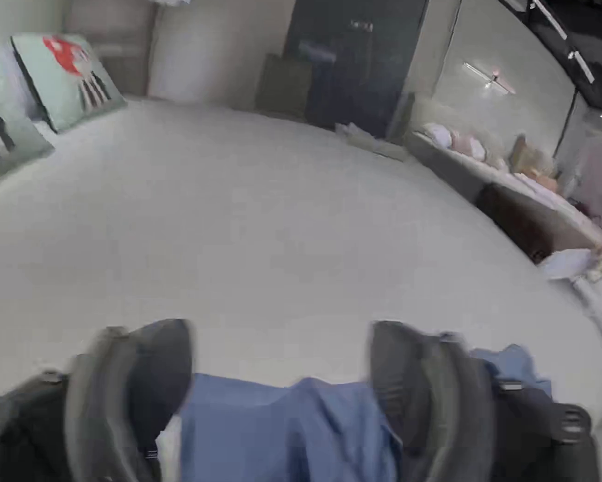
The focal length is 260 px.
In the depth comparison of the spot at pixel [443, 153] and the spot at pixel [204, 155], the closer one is the spot at pixel [204, 155].
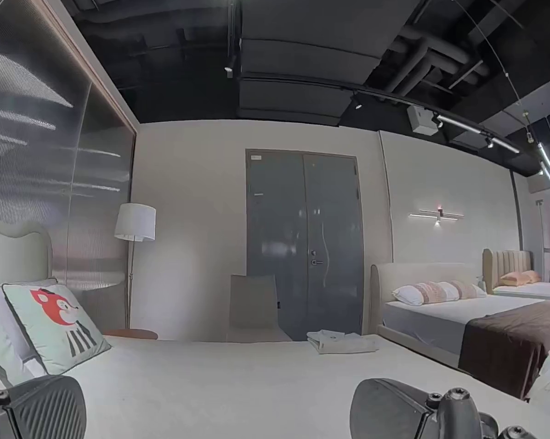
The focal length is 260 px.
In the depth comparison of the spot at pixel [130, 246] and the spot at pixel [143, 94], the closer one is the spot at pixel [130, 246].
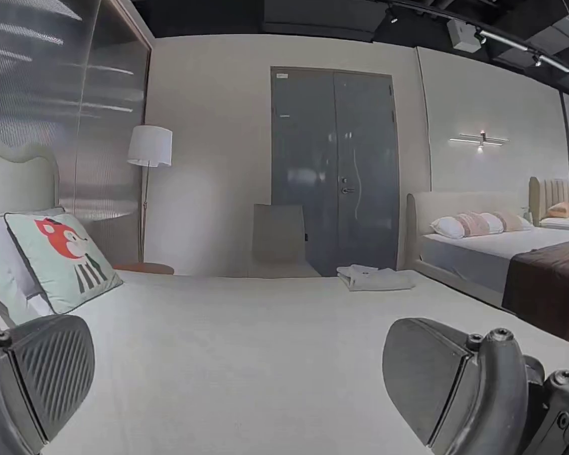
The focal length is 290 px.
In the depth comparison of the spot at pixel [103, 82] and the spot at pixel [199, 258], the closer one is the spot at pixel [103, 82].
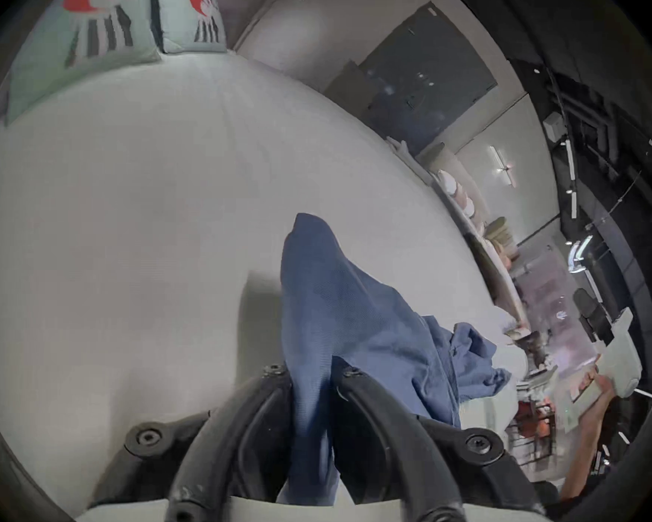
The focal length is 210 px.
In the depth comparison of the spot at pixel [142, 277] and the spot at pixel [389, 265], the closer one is the spot at pixel [142, 277].
